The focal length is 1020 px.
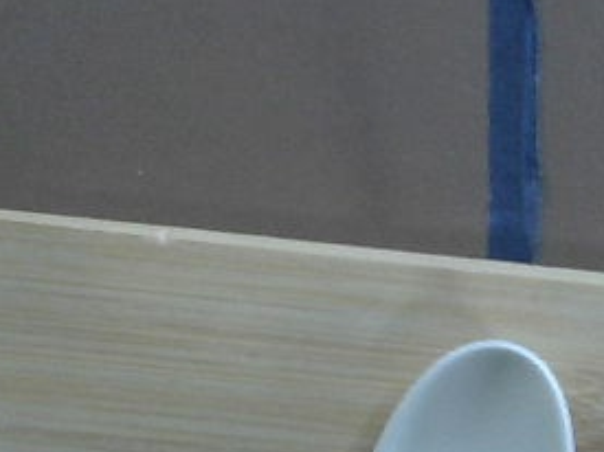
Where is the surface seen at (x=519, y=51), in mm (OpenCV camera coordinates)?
(40, -32, 186)

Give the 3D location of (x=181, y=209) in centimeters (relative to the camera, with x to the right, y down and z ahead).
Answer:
(-2.2, -0.3, 18.9)

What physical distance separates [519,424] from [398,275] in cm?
3.1

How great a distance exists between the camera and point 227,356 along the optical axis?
17.1cm

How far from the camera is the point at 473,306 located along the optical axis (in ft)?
0.553

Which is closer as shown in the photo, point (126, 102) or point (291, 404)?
point (291, 404)

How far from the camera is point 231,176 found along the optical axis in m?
0.188

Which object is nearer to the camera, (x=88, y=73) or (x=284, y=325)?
(x=284, y=325)

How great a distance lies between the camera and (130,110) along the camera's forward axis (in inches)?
7.48

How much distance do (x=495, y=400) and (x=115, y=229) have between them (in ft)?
0.226

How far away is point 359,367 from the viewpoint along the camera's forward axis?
170mm

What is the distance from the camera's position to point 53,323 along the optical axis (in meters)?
0.174

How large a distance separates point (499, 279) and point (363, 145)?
3.7cm

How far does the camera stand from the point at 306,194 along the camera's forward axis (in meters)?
0.187

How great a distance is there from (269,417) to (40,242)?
4.8 centimetres

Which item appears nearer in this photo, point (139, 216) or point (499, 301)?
point (499, 301)

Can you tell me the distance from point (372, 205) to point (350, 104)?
0.019 m

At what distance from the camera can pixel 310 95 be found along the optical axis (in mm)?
188

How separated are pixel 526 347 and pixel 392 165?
42 mm

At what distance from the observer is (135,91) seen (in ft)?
0.624

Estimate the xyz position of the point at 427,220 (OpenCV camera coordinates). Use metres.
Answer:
(0.023, -0.001, 0.185)
